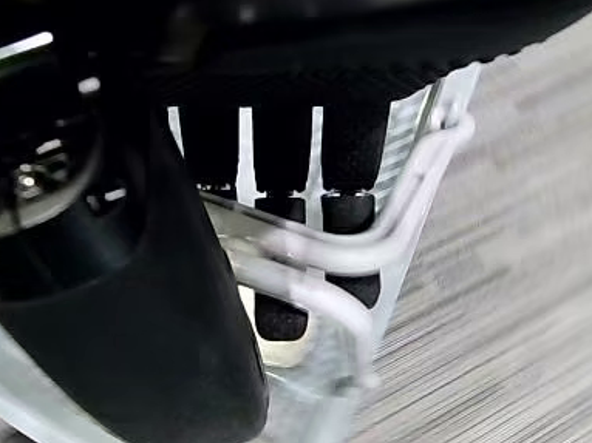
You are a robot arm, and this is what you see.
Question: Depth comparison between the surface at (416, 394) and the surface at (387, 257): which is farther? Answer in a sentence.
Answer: Of the surface at (416, 394) and the surface at (387, 257), the one sitting further away is the surface at (416, 394).

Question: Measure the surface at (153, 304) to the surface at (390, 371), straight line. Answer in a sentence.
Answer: A string stretched from the surface at (153, 304) to the surface at (390, 371) would measure 64.9 centimetres.

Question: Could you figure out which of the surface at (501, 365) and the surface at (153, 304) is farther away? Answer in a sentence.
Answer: Of the two, the surface at (501, 365) and the surface at (153, 304), the farther is the surface at (501, 365).

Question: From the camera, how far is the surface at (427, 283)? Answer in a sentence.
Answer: Measured from the camera, the surface at (427, 283) is 71.4 centimetres away.

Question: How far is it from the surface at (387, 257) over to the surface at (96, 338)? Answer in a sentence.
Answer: Measured point to point, the surface at (387, 257) and the surface at (96, 338) are 7.8 centimetres apart.

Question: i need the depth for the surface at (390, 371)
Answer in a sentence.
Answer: From the viewpoint of this photo, the surface at (390, 371) is 66.0 centimetres away.

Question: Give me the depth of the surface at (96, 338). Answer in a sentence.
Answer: Seen from the camera, the surface at (96, 338) lies at a depth of 6.0 centimetres.

